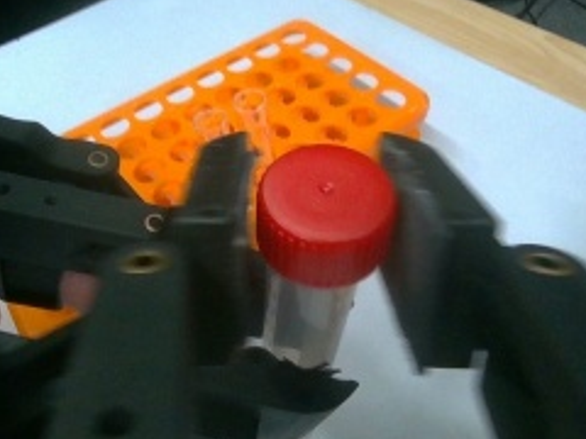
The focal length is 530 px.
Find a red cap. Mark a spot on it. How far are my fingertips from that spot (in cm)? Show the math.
Where the fingertips would meet: pixel (302, 181), depth ~ 11.2 cm
Red cap: pixel (328, 201), depth ~ 8.1 cm
Forward = object depth - fingertip depth = 8.1 - 11.2 = -3.1 cm
Right of the fingertips ~ 0.2 cm
Down from the fingertips ~ 0.1 cm
Straight-line distance = sqrt(forward**2 + right**2 + down**2) = sqrt((-3.1)**2 + 0.2**2 + 0.1**2) = 3.1 cm
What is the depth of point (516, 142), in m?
0.338
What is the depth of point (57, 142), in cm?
12.1
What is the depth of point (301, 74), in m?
0.330
